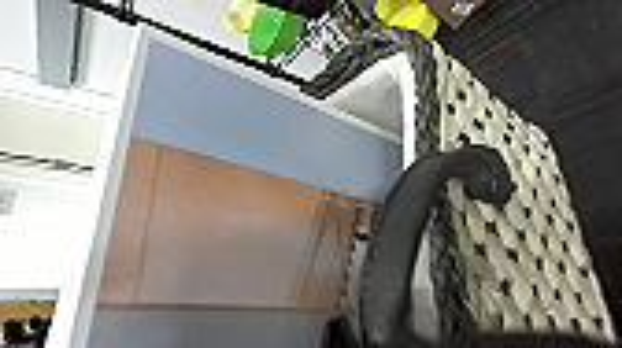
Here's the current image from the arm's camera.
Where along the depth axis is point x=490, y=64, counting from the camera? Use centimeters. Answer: 94.8
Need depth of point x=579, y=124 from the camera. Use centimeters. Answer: 75.2
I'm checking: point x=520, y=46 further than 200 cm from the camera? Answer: No
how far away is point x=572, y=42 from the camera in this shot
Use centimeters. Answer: 78.5
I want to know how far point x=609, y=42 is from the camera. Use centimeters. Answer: 72.7
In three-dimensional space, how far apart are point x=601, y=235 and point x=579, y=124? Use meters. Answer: 0.257
